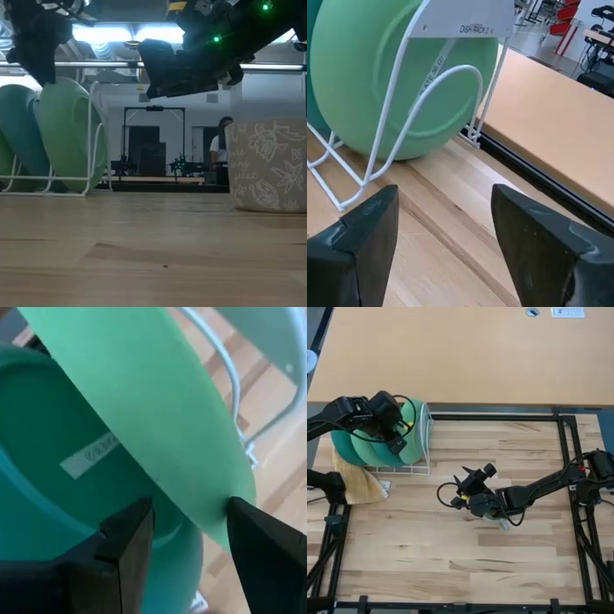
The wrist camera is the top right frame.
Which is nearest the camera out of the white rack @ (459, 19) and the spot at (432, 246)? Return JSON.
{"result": "white rack @ (459, 19)"}

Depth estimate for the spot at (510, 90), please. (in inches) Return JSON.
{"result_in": 30.8}

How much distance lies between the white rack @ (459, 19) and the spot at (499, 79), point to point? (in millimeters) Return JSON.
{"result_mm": 610}

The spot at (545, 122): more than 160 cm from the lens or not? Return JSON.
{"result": false}

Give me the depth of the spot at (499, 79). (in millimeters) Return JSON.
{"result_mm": 835}

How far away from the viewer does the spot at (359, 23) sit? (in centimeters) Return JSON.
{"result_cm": 20.5}

